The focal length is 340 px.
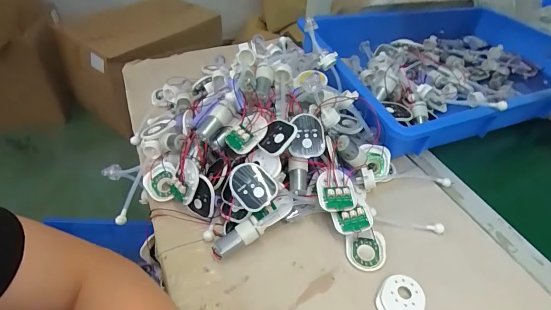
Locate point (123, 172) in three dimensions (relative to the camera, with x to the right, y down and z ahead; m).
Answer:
(-0.245, 0.028, 0.542)

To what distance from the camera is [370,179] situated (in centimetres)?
48.4

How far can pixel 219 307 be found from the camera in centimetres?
37.6

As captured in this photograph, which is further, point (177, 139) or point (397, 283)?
point (177, 139)

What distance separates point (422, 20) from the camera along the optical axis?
2.706ft

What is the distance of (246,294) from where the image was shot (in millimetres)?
384

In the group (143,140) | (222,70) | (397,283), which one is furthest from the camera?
(222,70)

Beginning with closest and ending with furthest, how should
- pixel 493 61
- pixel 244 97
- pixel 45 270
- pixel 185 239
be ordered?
pixel 45 270 < pixel 185 239 < pixel 244 97 < pixel 493 61

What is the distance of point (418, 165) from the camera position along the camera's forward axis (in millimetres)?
554

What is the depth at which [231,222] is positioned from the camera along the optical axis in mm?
436

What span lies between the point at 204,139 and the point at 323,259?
0.715 feet

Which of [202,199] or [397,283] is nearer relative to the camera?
[397,283]

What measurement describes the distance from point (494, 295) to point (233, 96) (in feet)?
1.299

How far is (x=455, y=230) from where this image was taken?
1.493ft

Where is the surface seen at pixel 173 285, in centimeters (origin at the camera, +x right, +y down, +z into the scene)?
(-12.0, 15.4, 39.6)

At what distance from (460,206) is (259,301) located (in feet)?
1.059

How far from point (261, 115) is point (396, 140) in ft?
0.687

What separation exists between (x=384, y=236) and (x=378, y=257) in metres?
0.041

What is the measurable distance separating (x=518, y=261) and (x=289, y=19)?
2.407m

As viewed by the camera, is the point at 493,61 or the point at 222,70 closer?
the point at 222,70

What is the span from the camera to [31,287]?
10.82 inches

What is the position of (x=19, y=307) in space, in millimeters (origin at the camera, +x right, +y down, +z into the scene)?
(-210, 125, 276)

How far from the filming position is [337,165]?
1.540ft
